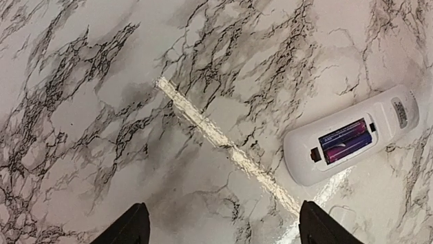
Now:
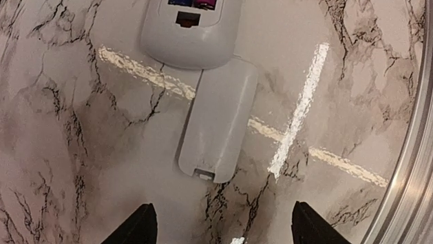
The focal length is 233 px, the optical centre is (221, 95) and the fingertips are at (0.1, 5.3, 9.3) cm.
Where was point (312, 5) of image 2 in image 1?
[400, 181]
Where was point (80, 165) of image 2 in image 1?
out of view
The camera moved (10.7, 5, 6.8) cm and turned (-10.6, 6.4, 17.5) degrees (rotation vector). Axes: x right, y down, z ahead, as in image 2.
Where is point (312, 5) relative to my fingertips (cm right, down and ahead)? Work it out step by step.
Same point in image 1: (400, 181)
Lens distortion: too large to triangulate
Estimated depth ~ 12.3 cm
Right of the camera ~ 5.4 cm
Down from the camera ~ -5.3 cm
From the fingertips = (right, down, depth) - fingertips = (5.4, -5.3, 12.3) - (0.1, 5.3, 9.3) = (5.3, -10.6, 3.0) cm
Between the fingers? no
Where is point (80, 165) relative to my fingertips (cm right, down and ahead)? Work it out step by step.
Same point in image 1: out of view, so can't triangulate
Estimated depth ~ 10.8 cm
Right of the camera ~ -7.8 cm
Down from the camera ~ 3.8 cm
From the fingertips = (right, down, depth) - fingertips = (-7.8, 3.8, 10.8) - (0.1, 5.3, 9.3) = (-7.9, -1.5, 1.5) cm
Between the fingers? no
